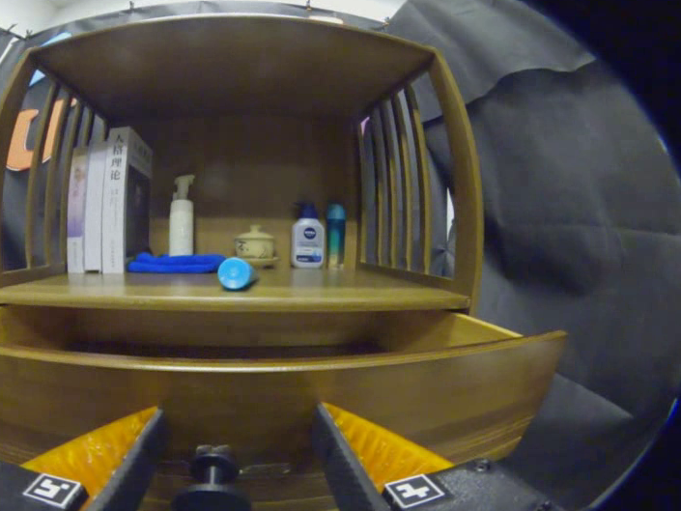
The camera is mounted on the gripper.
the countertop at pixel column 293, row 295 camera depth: 28 cm.
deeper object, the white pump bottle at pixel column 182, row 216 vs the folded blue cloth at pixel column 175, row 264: The white pump bottle.
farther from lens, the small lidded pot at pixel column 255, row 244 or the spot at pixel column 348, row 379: The small lidded pot at pixel column 255, row 244.
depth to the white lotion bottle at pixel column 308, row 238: 58 cm.
